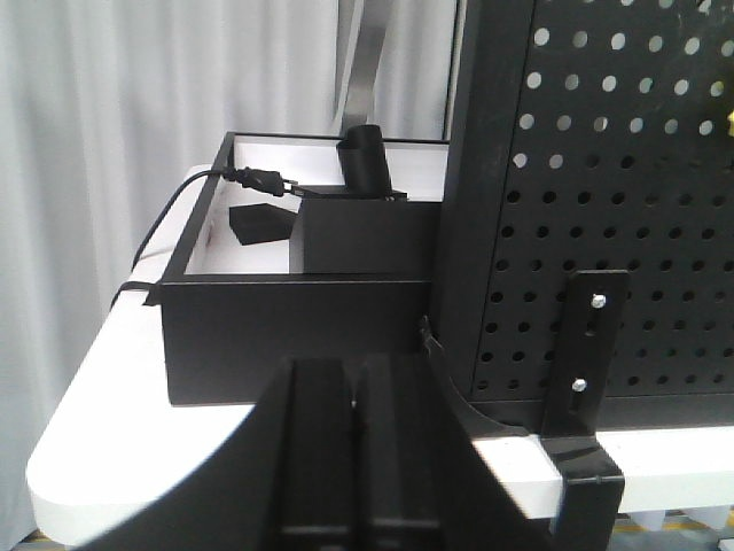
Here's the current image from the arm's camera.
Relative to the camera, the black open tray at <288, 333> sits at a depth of 11 inches.
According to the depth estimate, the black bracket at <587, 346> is 11 inches from the camera.
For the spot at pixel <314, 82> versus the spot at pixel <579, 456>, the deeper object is the spot at pixel <314, 82>.
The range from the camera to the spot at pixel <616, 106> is 9 inches.
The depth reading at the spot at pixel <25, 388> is 42 inches.
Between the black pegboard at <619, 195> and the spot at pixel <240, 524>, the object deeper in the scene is the black pegboard at <619, 195>.
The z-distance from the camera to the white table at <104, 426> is 11 inches.
